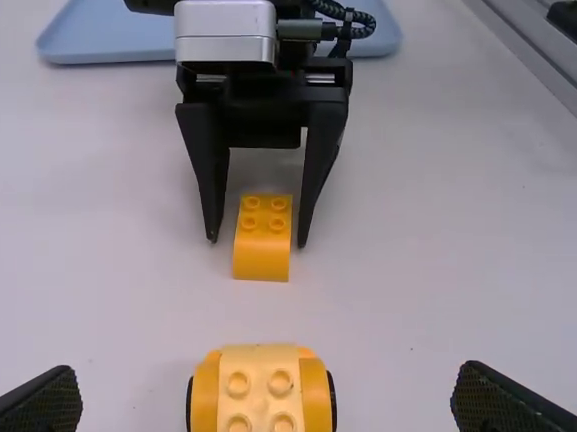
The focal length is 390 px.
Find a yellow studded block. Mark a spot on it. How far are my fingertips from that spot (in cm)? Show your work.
Where the fingertips would meet: pixel (267, 385), depth ≈ 9.5 cm
Yellow studded block: pixel (264, 222), depth ≈ 22.3 cm
Forward = object depth - fingertip depth = 22.3 - 9.5 = 12.8 cm
Right of the fingertips ≈ -0.1 cm
Down from the fingertips ≈ -4.7 cm
Total distance = sqrt(forward^2 + right^2 + down^2) = sqrt(12.8^2 + (-0.1)^2 + (-4.7)^2) = 13.6 cm
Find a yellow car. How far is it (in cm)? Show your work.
Pixel: (260, 400)
Edges: (186, 412), (336, 412)
Apparent span = 336 - 186 = 150 px
Physical span ≈ 5.9 cm
Distance from the camera = focal length * physical span / apparent span = 390 * 5.9 / 150 = 15.3 cm
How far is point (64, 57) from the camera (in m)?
0.39
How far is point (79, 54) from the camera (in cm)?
38.4
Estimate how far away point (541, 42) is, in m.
0.38
